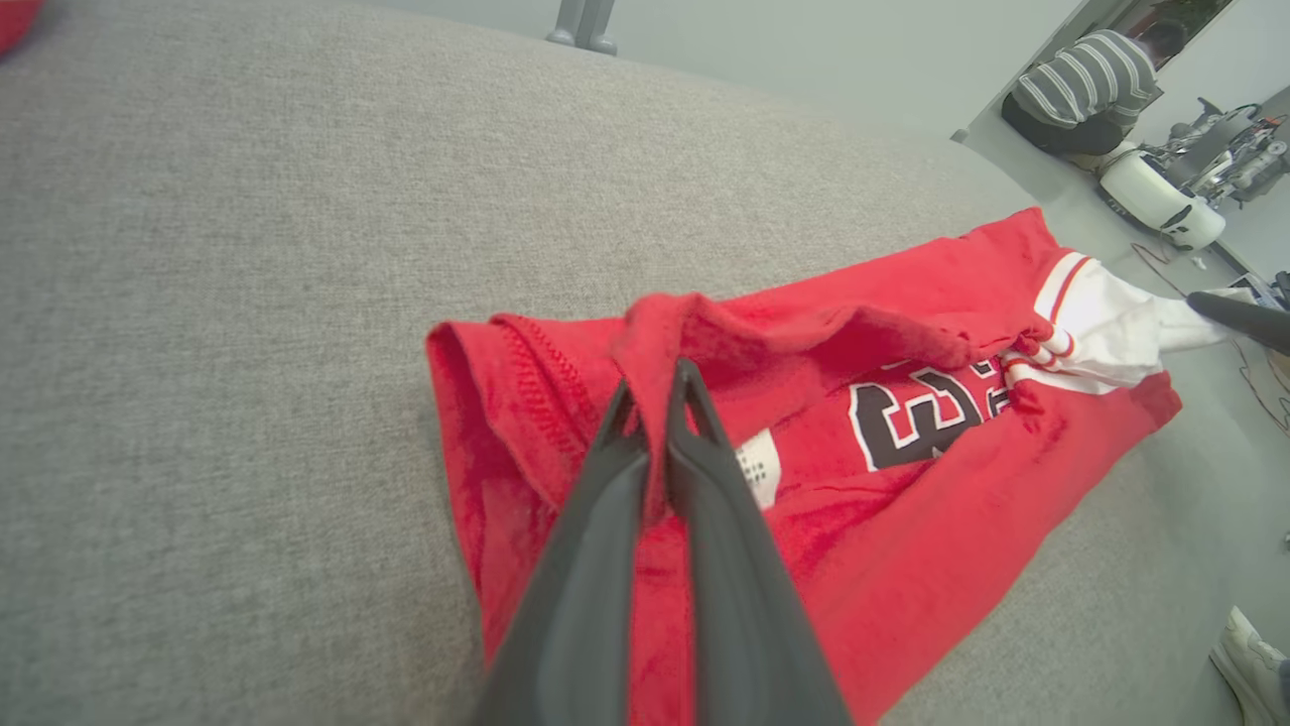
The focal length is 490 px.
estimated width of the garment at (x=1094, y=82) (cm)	47.2
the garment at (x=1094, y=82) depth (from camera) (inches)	77.2
